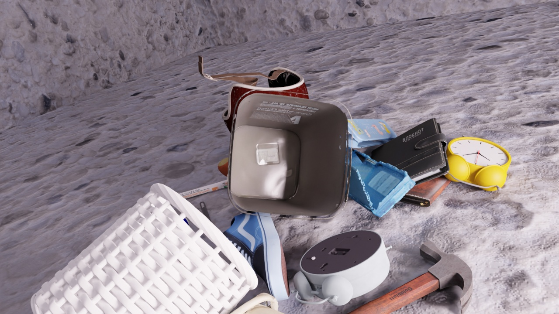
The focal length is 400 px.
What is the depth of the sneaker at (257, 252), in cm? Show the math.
Edges: (231, 222), (288, 296)
Real size parallel to the image plane ≈ 14.9 cm
Size in the image = √((288 − 231)² + (296 − 222)²) = 93 px
Depth = focal length × real size / size in the image = 400 × 14.9 / 93 = 64.1 cm
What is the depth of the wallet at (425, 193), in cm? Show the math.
Edges: (400, 200), (450, 181)
Real size parallel to the image plane ≈ 10.1 cm
Size in the image = √((450 − 400)² + (200 − 181)²) = 53 px
Depth = focal length × real size / size in the image = 400 × 10.1 / 53 = 76.2 cm
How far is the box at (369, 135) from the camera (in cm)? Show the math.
Edges: (351, 138), (396, 135)
Real size parallel to the image plane ≈ 10.2 cm
Size in the image = √((396 − 351)² + (138 − 135)²) = 45 px
Depth = focal length × real size / size in the image = 400 × 10.2 / 45 = 90.7 cm
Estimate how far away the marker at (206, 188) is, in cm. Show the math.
Edges: (181, 196), (227, 183)
Real size parallel to the image plane ≈ 11.2 cm
Size in the image = √((227 − 181)² + (196 − 183)²) = 48 px
Depth = focal length × real size / size in the image = 400 × 11.2 / 48 = 93.3 cm
